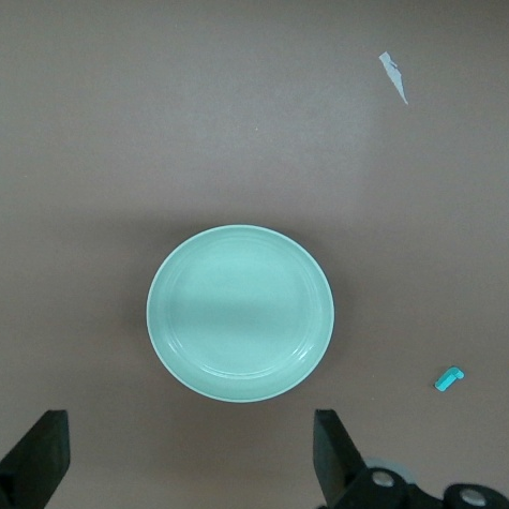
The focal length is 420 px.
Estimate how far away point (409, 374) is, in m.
0.471
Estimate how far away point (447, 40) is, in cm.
39.6
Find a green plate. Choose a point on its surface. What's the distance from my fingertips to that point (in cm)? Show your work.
Where the fingertips would meet: at (192, 418), depth ≈ 16.4 cm
Green plate: at (240, 308), depth ≈ 45.9 cm
Forward = object depth - fingertip depth = 45.9 - 16.4 = 29.5 cm
Right of the fingertips ≈ 3.4 cm
Down from the fingertips ≈ -1.1 cm
Distance = √(forward² + right² + down²) = √(29.5² + 3.4² + (-1.1)²) = 29.7 cm
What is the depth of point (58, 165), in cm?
43.8
